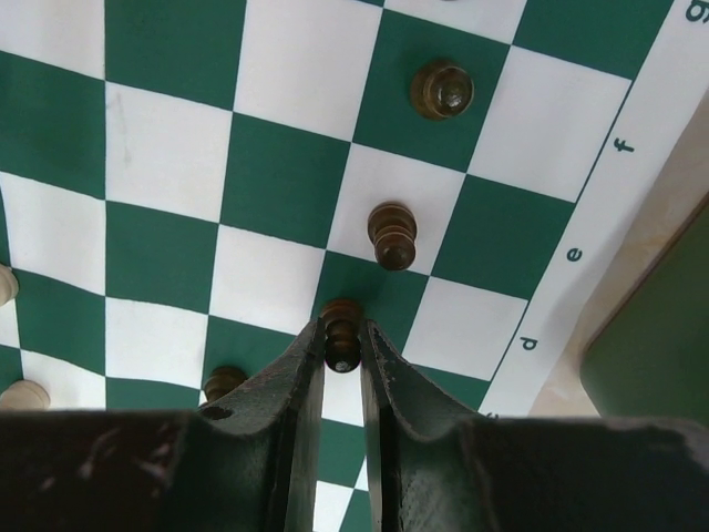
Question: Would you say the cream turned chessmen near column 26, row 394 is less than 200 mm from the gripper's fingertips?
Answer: yes

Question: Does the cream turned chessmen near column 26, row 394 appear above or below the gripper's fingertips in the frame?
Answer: below

